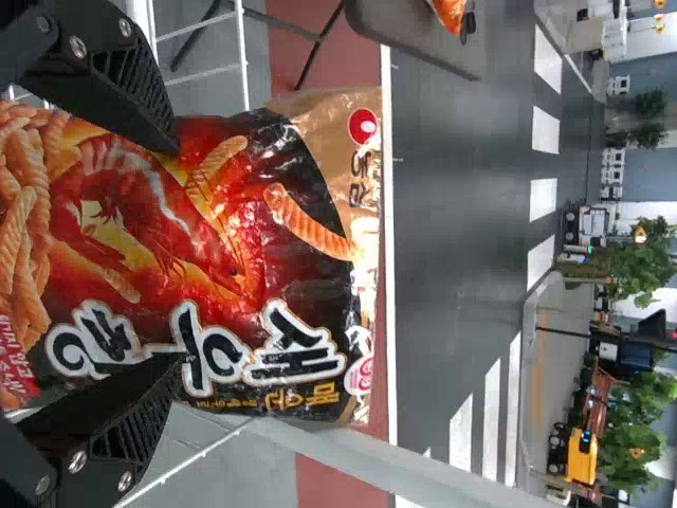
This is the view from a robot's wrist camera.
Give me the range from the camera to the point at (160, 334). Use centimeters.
~18.4 centimeters
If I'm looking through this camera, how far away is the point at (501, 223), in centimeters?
~427.2 centimeters
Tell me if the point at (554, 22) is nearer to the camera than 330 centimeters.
nope
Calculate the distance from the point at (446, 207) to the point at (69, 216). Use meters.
~3.135 meters
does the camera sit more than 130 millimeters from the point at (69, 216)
yep
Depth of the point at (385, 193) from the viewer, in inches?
~97.4 inches
